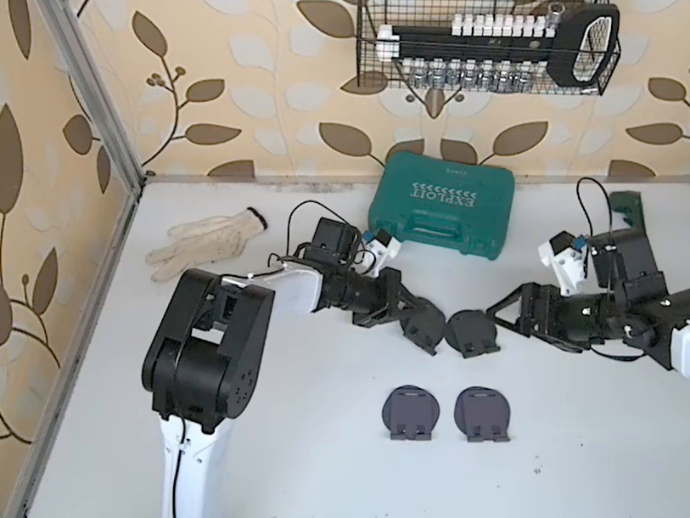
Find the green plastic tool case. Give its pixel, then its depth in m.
(438, 201), 1.132 m
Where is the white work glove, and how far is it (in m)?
(205, 239), 1.129 m
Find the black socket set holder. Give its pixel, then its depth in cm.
(580, 43), 85.0 cm
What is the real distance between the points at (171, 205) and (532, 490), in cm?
82.5
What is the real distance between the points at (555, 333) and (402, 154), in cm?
56.3
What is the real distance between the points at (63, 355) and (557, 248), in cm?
81.1
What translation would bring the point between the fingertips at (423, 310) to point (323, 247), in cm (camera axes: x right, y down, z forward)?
-14.4, -10.1, -12.2
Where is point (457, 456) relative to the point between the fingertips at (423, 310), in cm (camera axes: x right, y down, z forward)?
4.6, 20.1, -9.0
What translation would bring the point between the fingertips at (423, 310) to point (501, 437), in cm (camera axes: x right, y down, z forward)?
10.7, 17.0, -10.2
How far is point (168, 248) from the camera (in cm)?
112.0
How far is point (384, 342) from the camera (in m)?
0.97
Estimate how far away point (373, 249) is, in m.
0.97
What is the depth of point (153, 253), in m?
1.12
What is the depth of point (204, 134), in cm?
118.6
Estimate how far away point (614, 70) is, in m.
0.86
